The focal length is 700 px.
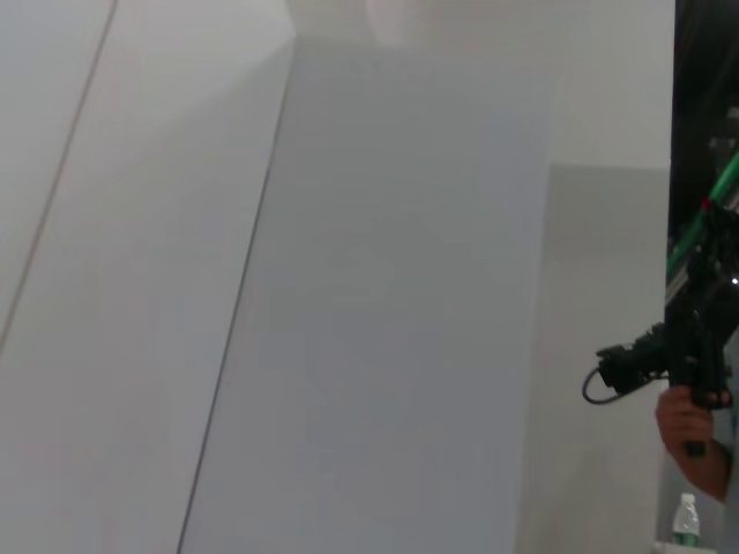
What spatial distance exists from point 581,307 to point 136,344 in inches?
51.00

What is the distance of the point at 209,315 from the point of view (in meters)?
0.817

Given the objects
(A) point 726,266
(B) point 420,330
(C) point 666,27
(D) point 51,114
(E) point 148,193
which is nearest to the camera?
(D) point 51,114

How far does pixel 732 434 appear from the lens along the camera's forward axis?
104.5 cm

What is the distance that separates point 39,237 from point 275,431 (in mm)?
394

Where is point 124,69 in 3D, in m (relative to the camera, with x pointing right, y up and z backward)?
(-0.203, 0.180, -0.606)

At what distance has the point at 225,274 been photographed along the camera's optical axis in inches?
33.12

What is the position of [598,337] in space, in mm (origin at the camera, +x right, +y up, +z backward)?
(575, -140, -1719)

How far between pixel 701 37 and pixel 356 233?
4.044 m

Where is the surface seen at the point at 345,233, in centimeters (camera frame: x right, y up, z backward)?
(-2.1, 6.0, -89.6)

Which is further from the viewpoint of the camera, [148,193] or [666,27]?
[666,27]

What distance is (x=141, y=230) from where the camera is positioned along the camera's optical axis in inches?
26.27

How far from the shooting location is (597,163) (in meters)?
1.871

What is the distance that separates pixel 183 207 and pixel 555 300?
3.966 ft

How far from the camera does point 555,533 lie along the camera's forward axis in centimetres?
157.6

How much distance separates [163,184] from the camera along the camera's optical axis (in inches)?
27.25

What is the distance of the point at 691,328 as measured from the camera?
102.3 cm

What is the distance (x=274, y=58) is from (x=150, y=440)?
495mm

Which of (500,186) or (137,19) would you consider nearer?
(137,19)

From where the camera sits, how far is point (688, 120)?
522.2 cm

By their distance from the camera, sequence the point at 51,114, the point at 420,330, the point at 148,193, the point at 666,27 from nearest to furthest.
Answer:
1. the point at 51,114
2. the point at 148,193
3. the point at 420,330
4. the point at 666,27

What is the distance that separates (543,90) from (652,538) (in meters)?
1.125

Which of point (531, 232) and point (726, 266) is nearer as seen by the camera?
point (531, 232)
